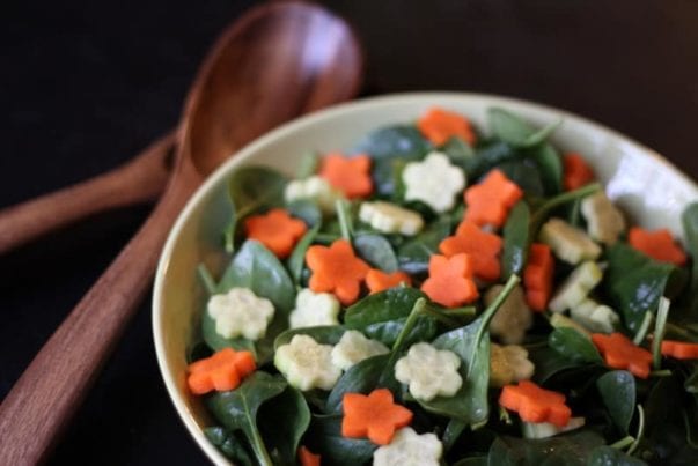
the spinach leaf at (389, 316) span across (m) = 0.023
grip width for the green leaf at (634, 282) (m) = 0.032
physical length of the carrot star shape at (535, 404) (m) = 0.029
